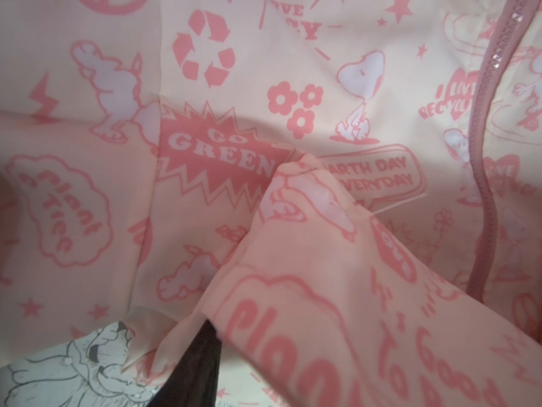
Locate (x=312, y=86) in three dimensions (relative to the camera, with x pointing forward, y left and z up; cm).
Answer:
(12.5, -2.2, 6.0)

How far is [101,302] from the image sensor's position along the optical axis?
0.096m

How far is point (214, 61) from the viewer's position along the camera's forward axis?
0.108m

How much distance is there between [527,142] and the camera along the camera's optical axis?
0.165 meters

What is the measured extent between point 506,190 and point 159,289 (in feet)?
0.787

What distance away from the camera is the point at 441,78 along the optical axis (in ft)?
0.479

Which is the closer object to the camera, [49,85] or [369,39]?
[49,85]

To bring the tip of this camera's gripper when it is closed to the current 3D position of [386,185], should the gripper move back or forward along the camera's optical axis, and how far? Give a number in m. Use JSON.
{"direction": "forward", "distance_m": 0.048}

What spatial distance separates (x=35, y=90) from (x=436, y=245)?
0.229 m

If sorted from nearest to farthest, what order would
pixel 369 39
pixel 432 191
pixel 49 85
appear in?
pixel 49 85 → pixel 369 39 → pixel 432 191

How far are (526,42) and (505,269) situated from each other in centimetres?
14.2

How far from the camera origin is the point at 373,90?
0.135 metres

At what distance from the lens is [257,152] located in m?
0.118

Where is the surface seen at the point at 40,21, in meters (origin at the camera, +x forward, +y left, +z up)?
(0.084, 0.088, 0.065)

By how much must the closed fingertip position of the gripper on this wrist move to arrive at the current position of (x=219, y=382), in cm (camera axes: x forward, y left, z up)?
(2.1, 2.5, -3.7)

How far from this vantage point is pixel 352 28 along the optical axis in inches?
5.04

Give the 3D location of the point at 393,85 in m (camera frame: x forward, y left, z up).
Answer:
(0.137, -0.073, 0.066)

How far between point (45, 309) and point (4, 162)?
0.058m

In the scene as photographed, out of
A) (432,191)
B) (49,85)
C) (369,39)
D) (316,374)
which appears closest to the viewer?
(316,374)

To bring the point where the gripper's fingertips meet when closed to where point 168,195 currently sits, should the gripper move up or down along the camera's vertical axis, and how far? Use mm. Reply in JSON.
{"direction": "up", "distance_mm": 52}

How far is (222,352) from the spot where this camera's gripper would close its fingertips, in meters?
0.027

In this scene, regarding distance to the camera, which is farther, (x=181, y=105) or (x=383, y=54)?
(x=383, y=54)

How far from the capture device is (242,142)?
116 millimetres

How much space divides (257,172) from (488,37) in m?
0.170

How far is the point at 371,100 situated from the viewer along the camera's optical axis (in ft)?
0.449

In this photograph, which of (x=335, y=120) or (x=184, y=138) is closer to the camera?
(x=184, y=138)
